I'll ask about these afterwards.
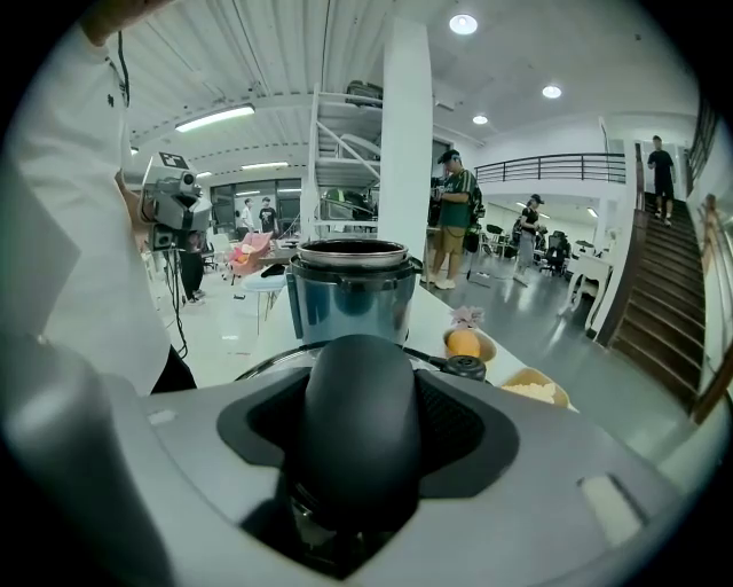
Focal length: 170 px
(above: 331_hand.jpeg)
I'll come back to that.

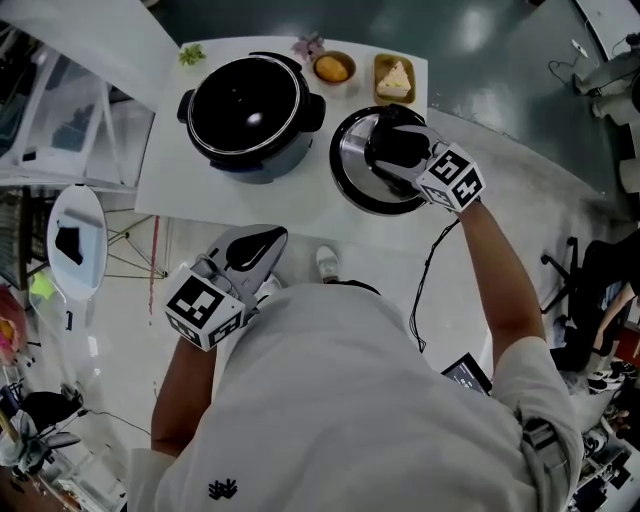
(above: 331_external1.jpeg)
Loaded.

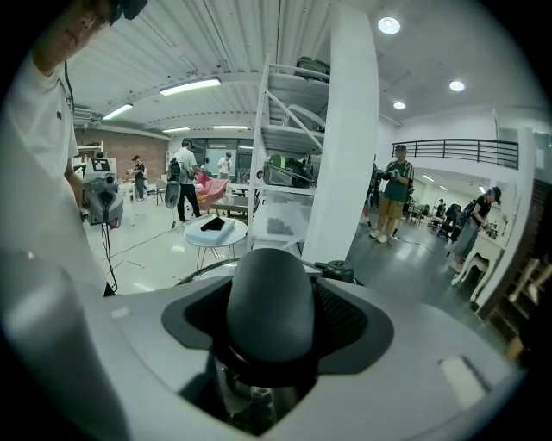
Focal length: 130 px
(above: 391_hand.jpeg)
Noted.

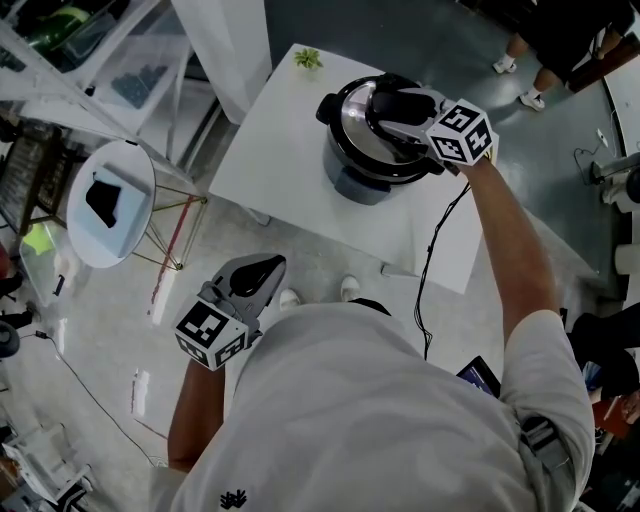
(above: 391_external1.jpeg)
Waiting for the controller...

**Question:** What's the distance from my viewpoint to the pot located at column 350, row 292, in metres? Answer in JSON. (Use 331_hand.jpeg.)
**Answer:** {"value_m": 0.24}

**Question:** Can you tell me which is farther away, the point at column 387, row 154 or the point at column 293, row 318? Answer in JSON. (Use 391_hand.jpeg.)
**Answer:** {"value": "point at column 387, row 154"}

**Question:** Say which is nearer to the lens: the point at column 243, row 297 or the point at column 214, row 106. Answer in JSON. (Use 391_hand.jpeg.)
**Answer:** {"value": "point at column 243, row 297"}

